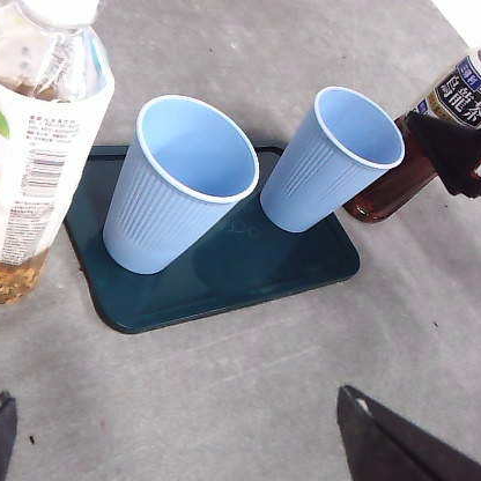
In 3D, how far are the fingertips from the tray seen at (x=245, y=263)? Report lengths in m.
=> 0.324
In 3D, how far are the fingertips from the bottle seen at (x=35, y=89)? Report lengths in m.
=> 0.145
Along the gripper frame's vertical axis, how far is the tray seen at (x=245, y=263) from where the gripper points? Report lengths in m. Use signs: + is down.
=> 0.071
